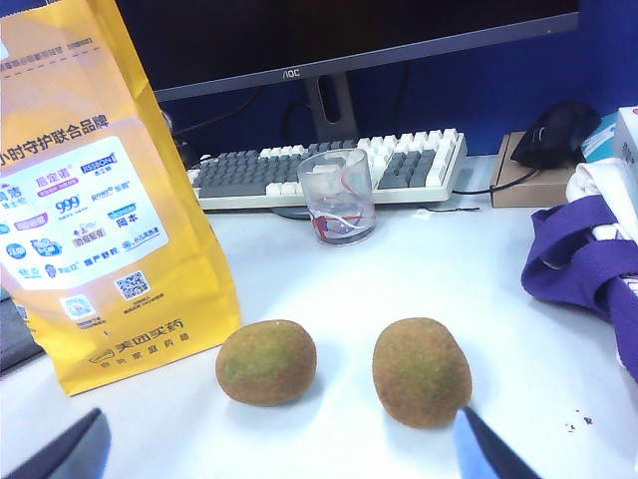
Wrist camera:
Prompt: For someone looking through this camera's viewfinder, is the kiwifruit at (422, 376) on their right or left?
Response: Right.

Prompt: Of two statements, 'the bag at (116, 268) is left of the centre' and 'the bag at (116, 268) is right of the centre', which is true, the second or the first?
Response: The first.

